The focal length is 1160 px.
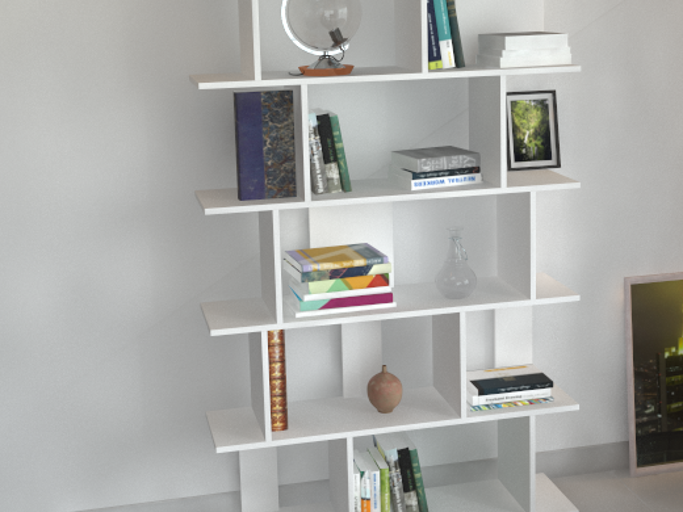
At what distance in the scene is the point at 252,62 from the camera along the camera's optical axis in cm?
326

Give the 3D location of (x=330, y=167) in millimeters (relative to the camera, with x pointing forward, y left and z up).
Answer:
(3457, 33, 265)

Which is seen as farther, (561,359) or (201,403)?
(561,359)

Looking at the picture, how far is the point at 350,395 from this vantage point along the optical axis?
3832 millimetres

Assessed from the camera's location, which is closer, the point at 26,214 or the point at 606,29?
the point at 26,214

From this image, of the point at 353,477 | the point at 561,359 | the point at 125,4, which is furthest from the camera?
the point at 561,359

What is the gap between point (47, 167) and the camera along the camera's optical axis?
349cm

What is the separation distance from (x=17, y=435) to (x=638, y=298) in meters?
2.09

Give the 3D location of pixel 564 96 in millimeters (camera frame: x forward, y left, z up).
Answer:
(3793, -737, 528)

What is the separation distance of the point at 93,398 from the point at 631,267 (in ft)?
6.03

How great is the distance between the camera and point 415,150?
363cm

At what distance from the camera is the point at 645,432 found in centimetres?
408

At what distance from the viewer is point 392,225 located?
3.73 meters

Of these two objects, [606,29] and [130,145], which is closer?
[130,145]

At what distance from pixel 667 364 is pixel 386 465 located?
110 cm

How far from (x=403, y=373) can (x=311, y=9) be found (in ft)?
4.25

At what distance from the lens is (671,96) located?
153 inches

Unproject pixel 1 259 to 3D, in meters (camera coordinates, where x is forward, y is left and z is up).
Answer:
(3.53, 1.02, -0.01)

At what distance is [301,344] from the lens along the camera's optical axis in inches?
149

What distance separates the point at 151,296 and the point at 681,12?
198cm

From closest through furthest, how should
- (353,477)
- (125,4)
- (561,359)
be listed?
(125,4) < (353,477) < (561,359)

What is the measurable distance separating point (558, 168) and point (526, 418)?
827 mm

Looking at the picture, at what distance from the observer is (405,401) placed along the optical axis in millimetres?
3788
